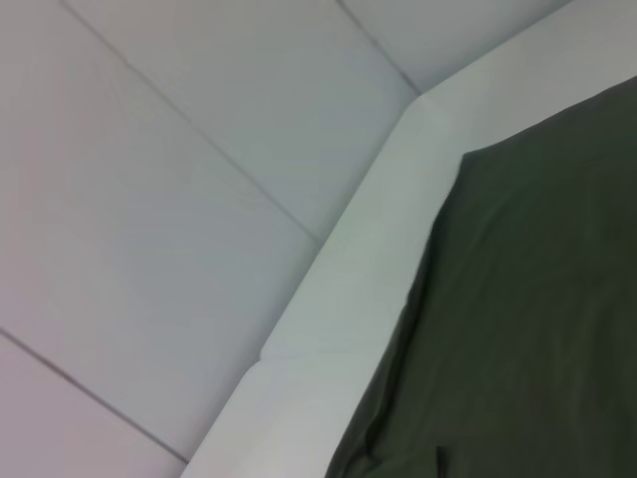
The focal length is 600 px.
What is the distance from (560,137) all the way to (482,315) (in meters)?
0.232

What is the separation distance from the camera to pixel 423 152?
0.923 m

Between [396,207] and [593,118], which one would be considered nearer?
[593,118]

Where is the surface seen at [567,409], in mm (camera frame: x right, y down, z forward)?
(154, 106, 384)

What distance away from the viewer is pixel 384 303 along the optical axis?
26.74 inches

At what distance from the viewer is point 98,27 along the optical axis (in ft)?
2.788

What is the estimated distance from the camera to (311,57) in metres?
1.057

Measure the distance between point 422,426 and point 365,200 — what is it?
0.540 m

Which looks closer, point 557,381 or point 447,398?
point 557,381

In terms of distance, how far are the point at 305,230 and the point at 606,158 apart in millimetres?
541

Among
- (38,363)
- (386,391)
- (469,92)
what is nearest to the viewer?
(386,391)

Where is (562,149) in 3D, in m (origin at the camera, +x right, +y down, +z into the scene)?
(0.241, -0.093, 0.613)

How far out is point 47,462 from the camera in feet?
2.367

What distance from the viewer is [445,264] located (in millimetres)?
630

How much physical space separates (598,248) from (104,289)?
1.969ft

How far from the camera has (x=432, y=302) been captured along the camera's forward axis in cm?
59.8

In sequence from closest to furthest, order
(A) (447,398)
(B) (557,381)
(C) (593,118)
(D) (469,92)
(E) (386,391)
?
1. (B) (557,381)
2. (A) (447,398)
3. (E) (386,391)
4. (C) (593,118)
5. (D) (469,92)

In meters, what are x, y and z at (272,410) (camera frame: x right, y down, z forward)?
(-0.061, 0.199, 0.711)

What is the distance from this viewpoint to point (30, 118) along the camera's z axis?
30.67 inches

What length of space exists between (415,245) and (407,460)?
313 mm

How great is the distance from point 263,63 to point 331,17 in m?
0.183

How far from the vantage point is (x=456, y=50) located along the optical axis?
105.4 cm

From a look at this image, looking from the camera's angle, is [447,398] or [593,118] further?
[593,118]
